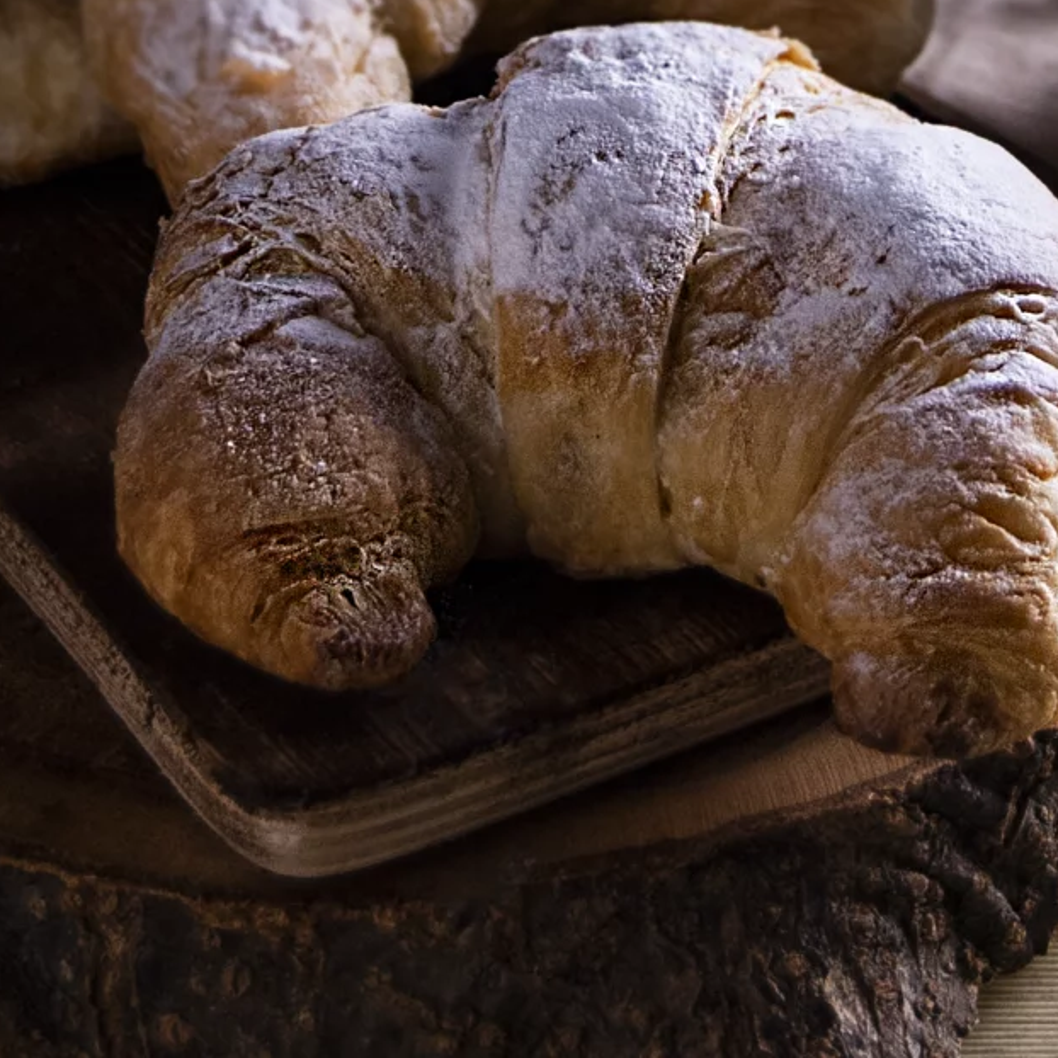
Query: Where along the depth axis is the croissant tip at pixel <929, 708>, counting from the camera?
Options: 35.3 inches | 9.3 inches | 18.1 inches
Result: 18.1 inches
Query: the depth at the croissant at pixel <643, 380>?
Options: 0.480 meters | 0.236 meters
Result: 0.480 meters
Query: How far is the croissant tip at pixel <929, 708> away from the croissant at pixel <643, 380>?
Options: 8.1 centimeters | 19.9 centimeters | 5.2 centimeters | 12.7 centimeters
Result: 5.2 centimeters
